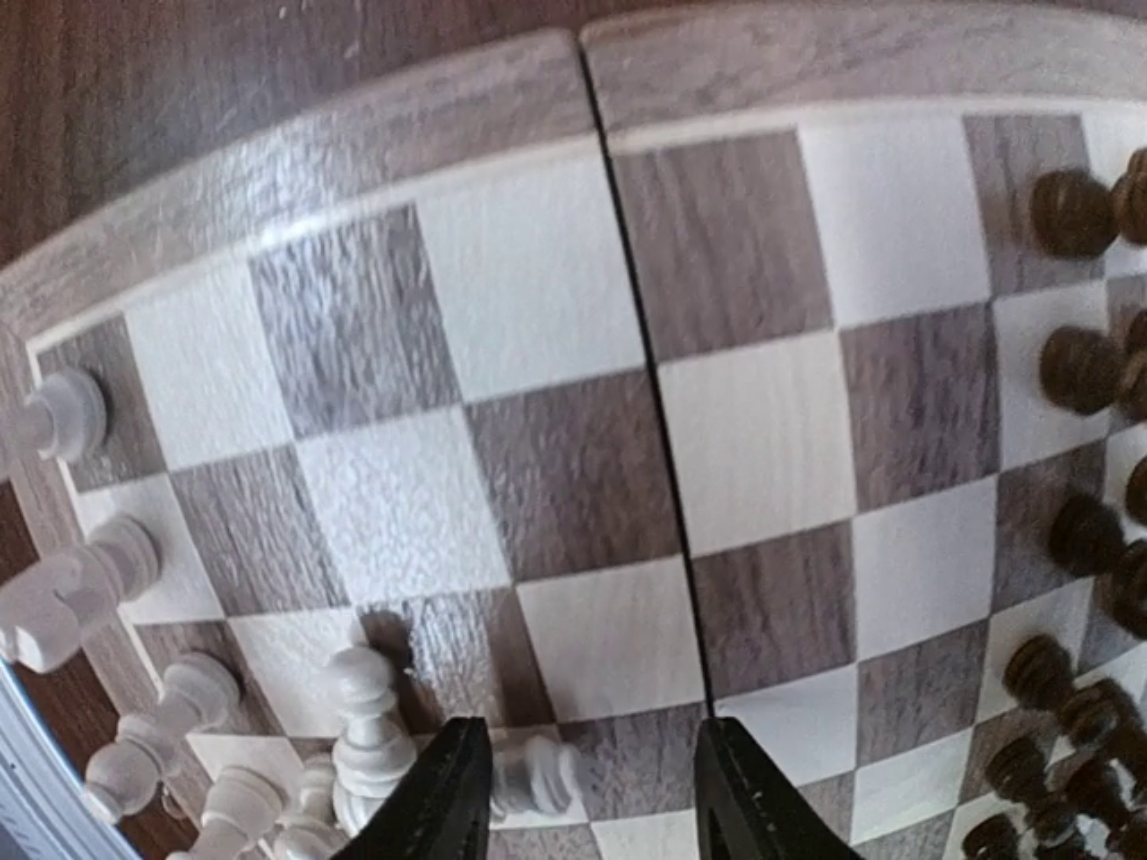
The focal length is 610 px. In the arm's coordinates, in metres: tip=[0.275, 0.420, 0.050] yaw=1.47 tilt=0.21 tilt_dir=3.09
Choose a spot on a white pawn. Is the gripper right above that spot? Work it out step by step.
White pawn: at (126, 774)
Going straight down, the gripper lands at: (591, 715)
Error right in the image ≈ -0.079 m
Error up in the image ≈ 0.001 m
Image right, in the arm's axes = (cos(yaw), sin(yaw)) = (cos(1.47), sin(1.47)) = (0.101, 0.995)
Image up, in the arm's axes = (-sin(yaw), cos(yaw)) = (-0.995, 0.101)
Move = error right * image right + error up * image up = -0.079 * (0.101, 0.995) + 0.001 * (-0.995, 0.101) = (-0.009, -0.079) m
New position = tip + move = (0.275, 0.420) + (-0.009, -0.079) = (0.266, 0.341) m
Distance to move = sqrt((-0.009)^2 + (-0.079)^2) = 0.080 m
Lined up (within 0.02 m)? 0.080 >= 0.02, so no
